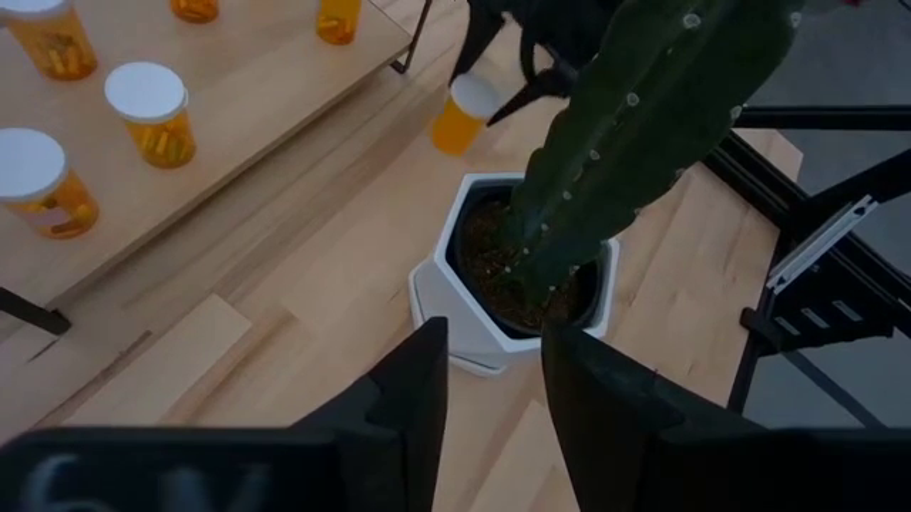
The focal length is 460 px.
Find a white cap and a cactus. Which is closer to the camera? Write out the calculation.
White cap: at (33, 157), depth ≈ 26.1 cm
Cactus: at (691, 54), depth ≈ 15.9 cm
Compare the depths: 15.9 < 26.1
Answer: cactus
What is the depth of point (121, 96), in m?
0.29
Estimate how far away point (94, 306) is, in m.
0.34
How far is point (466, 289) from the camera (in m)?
0.29
